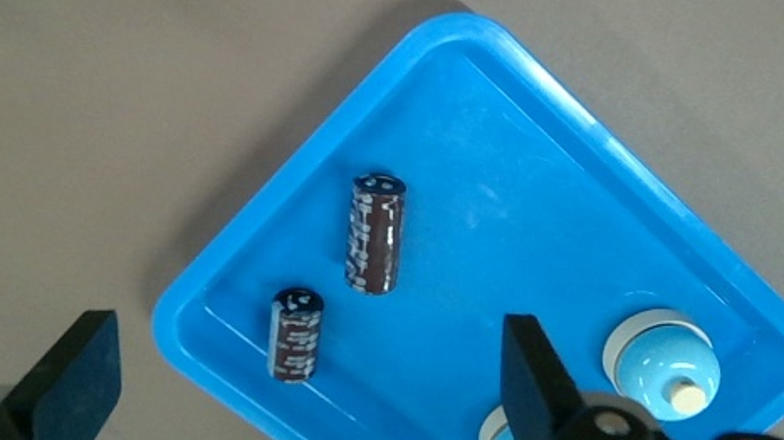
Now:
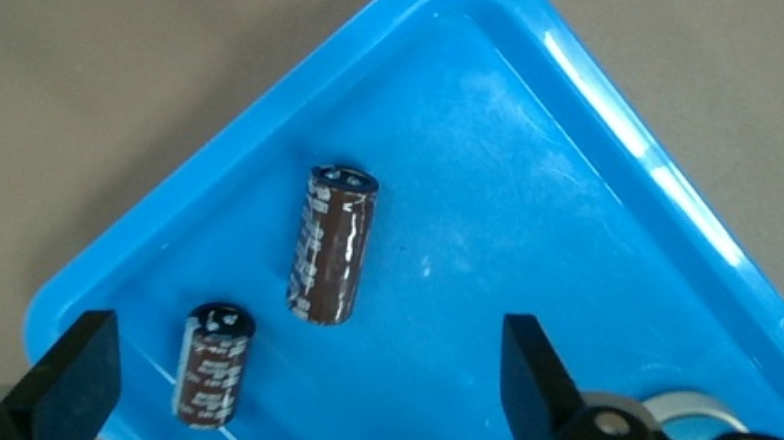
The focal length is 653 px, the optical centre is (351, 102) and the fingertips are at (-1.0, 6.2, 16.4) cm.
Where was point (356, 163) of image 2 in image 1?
[386, 170]
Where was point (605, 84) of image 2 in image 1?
[565, 93]
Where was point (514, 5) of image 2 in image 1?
[493, 47]
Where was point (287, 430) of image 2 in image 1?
[356, 377]
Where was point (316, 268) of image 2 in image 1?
[367, 254]
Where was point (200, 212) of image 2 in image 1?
[273, 222]
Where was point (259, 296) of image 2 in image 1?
[323, 278]
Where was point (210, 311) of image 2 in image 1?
[288, 295]
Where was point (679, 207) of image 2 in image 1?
[633, 175]
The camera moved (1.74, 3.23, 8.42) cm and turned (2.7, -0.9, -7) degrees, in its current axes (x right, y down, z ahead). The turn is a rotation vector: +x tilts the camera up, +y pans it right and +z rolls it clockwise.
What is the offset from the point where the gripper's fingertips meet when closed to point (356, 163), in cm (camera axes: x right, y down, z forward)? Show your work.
In image 1: (386, 170)
Lens distortion: small
Corrected for the turn = (386, 170) rotated by (-2.7, 0.9, 7) degrees = (386, 206)
Parallax in y = 206 − 163 = 43 px
Pixels from centre = 206 − 102 = 104 px
Depth = (focal length × move down − pixels from centre × move ahead) / parallax = (653 × 3.23 − 104 × 8.42) / 43 = (2109.19 − 875.68) / 43 = 1233.51 / 43 = 28.7 cm
Right of the camera = (x − centre x) × depth / focal length = (356 − 351) × 28.7 / 653 = 0.2 cm
Down from the camera = (y − centre y) × depth / focal length = (163 − 102) × 28.7 / 653 = 2.7 cm
From the fingertips = (right, down, depth) − fingertips = (0.2, 2.7, 28.7) − (-1.0, 6.2, 16.4) = (1.2, -3.5, 12.3) cm
If I closed now, would that point be between the fingertips? no
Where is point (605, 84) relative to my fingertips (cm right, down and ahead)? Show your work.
In image 1: (565, 93)
Lens distortion: small
Corrected for the turn = (565, 93) rotated by (-2.7, 0.9, 7) degrees = (574, 151)
Parallax in y = 151 − 84 = 67 px
Pixels from centre = 151 − 102 = 49 px
Depth = (focal length × move down − pixels from centre × move ahead) / parallax = (653 × 3.23 − 49 × 8.42) / 67 = (2109.19 − 412.58) / 67 = 1696.61 / 67 = 25.3 cm
Right of the camera = (x − centre x) × depth / focal length = (605 − 351) × 25.3 / 653 = 9.8 cm
Down from the camera = (y − centre y) × depth / focal length = (84 − 102) × 25.3 / 653 = -0.7 cm
From the fingertips = (right, down, depth) − fingertips = (9.8, -0.7, 25.3) − (-1.0, 6.2, 16.4) = (10.8, -6.9, 8.9) cm
If I closed now, would that point be between the fingertips? no
